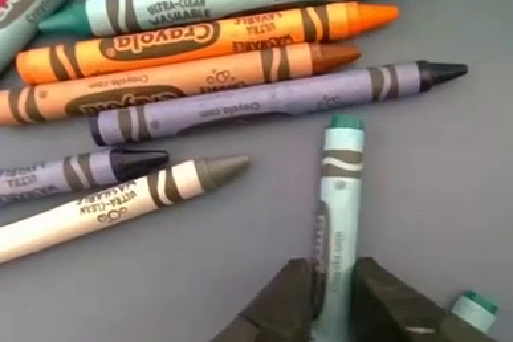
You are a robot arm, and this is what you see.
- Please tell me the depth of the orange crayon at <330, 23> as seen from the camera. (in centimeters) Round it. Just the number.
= 10
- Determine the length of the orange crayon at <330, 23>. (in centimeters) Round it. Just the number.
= 9
